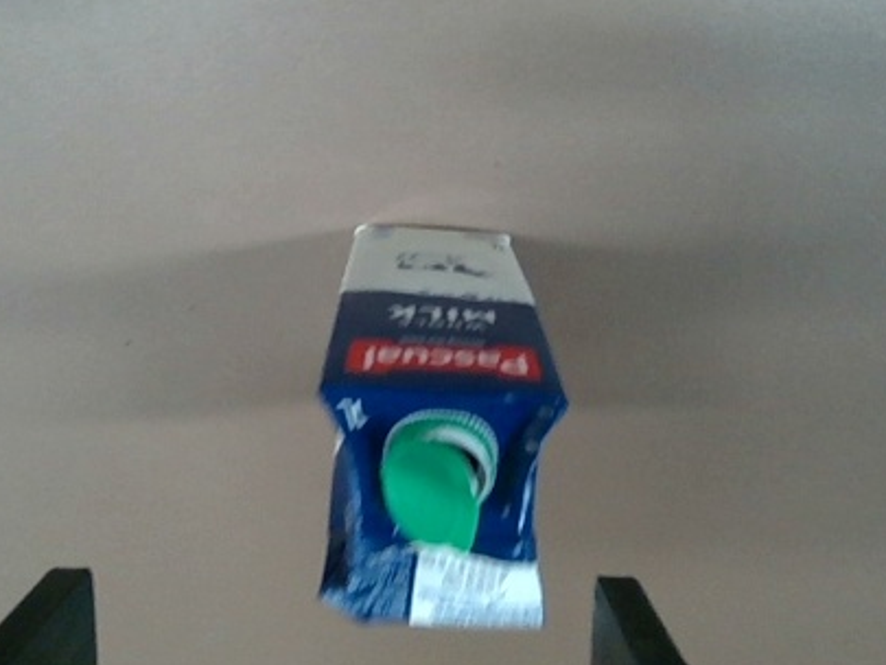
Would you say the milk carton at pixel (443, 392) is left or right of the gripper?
right
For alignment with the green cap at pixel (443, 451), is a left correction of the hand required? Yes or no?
No.
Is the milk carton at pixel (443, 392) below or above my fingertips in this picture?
Above.
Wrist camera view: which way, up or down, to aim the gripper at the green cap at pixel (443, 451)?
up
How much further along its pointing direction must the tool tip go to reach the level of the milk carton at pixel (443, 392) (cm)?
7.4
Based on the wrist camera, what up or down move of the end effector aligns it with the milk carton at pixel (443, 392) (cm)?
3.1 up
